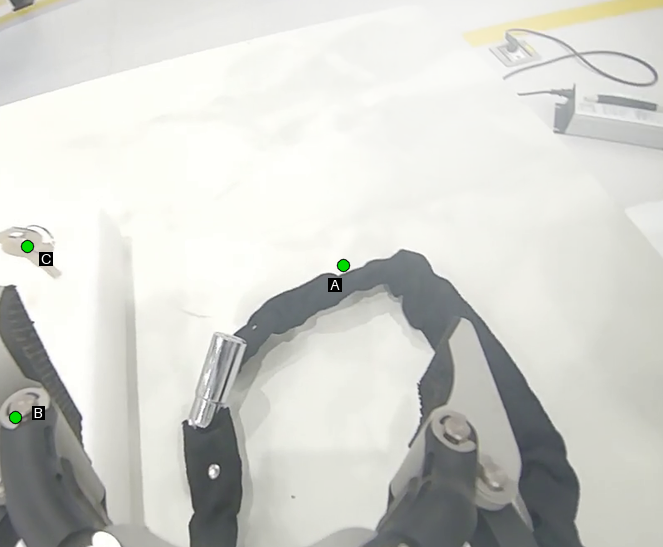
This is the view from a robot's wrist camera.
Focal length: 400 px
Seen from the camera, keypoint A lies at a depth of 28.5 centimetres.
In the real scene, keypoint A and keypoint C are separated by 20.2 centimetres, point to point.
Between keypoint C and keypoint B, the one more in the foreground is keypoint B.
